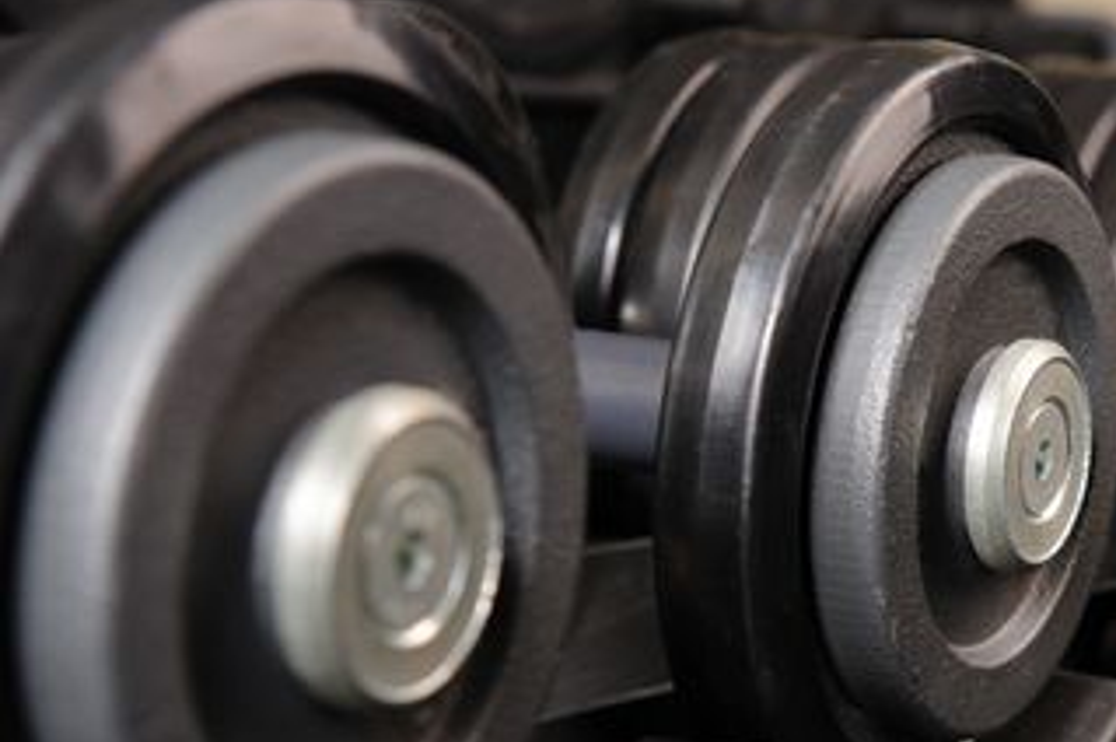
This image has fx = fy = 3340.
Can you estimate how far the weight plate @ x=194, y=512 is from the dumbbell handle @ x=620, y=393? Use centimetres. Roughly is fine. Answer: Roughly 21 centimetres.
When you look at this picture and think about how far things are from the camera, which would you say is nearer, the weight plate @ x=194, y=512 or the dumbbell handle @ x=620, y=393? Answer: The weight plate.
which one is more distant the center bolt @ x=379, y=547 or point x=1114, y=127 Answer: Point x=1114, y=127.
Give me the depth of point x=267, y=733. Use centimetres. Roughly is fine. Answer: Roughly 65 centimetres.
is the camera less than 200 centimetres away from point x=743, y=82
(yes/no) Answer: Yes.
